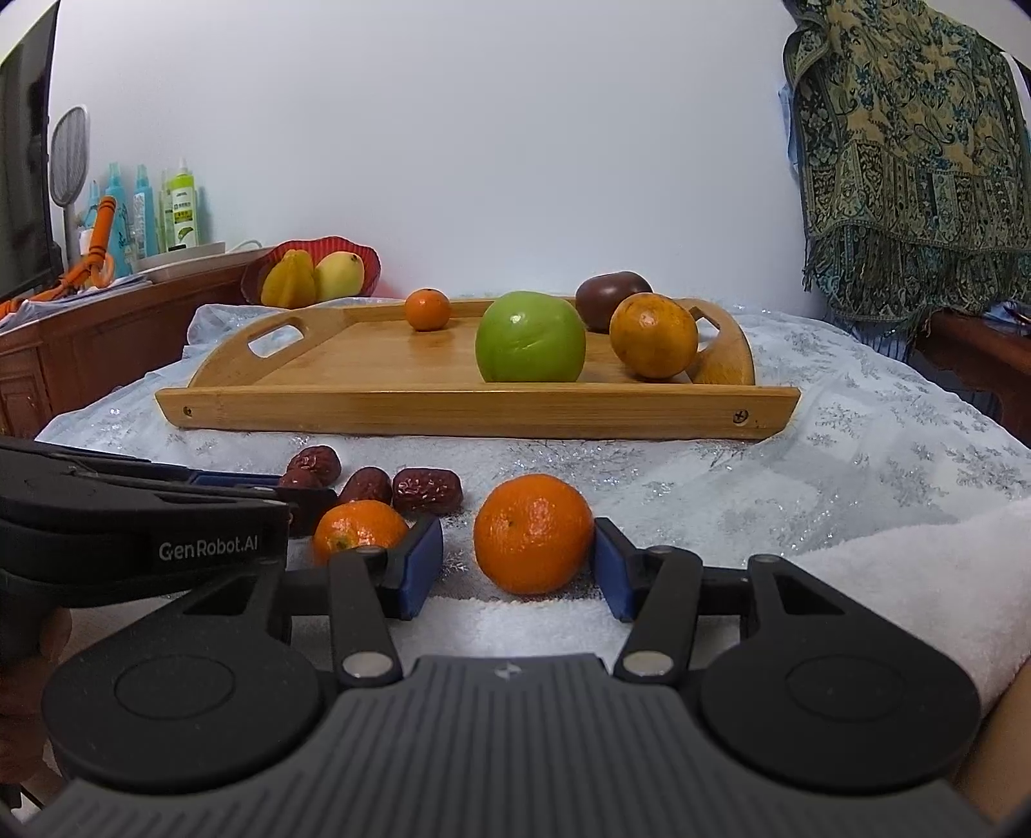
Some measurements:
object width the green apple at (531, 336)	0.056 m
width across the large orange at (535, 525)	0.036 m
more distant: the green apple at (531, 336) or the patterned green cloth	The patterned green cloth
